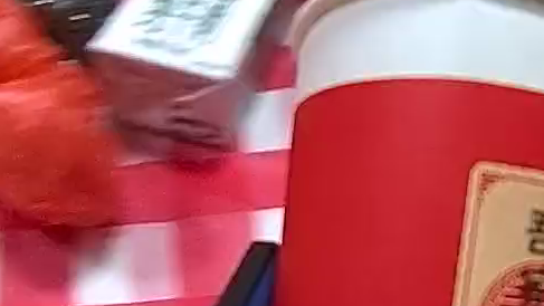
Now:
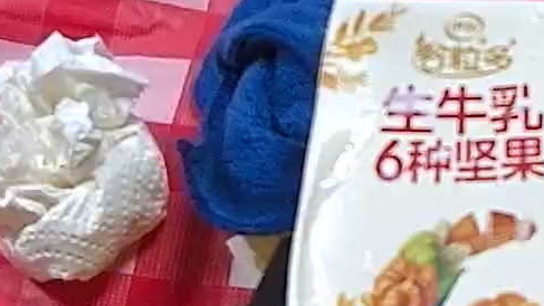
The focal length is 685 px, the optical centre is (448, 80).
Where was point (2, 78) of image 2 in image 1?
out of view
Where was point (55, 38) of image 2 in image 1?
out of view
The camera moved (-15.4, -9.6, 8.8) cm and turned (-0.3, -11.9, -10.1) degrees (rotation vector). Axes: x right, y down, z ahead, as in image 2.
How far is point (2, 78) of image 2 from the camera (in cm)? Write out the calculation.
Same point in image 1: out of view, so can't triangulate
Estimated depth: about 16.0 cm
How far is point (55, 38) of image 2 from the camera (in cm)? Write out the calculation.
Same point in image 1: out of view, so can't triangulate
Estimated depth: about 16.8 cm
